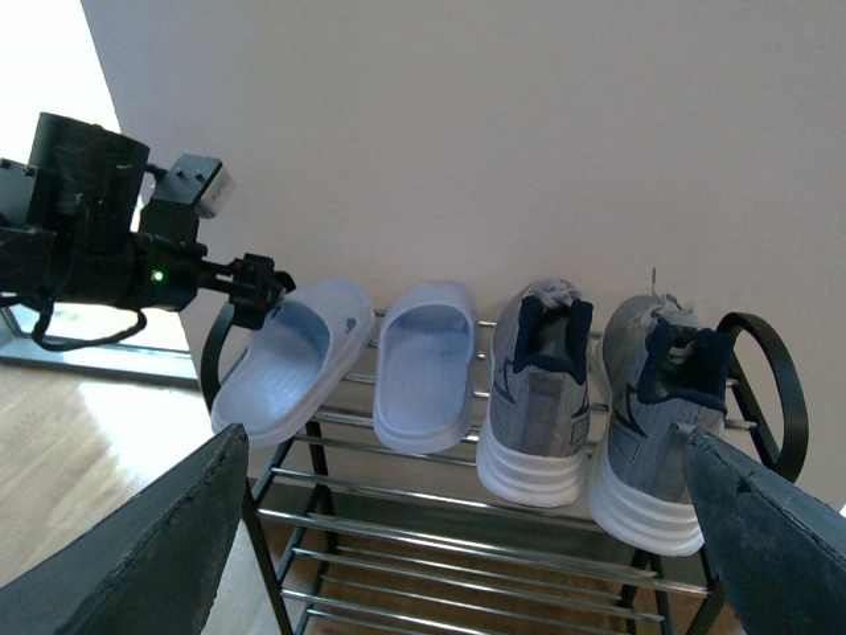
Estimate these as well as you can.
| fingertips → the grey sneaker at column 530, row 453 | 28 centimeters |
